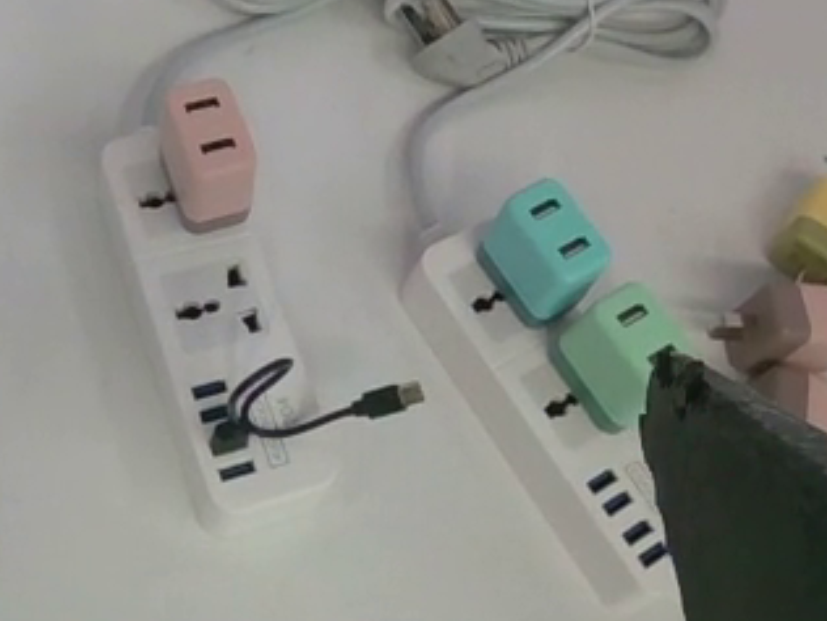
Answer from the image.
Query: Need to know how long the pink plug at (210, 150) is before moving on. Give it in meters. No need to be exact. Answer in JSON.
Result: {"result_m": 0.05}
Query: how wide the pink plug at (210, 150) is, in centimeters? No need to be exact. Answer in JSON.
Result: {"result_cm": 3}
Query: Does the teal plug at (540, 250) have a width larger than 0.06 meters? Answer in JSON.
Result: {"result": false}
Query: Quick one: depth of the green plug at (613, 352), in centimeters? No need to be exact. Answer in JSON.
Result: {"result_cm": 40}
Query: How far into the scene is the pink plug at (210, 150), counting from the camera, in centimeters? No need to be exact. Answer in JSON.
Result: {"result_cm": 40}
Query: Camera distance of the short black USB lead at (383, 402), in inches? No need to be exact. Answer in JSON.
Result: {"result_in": 15}
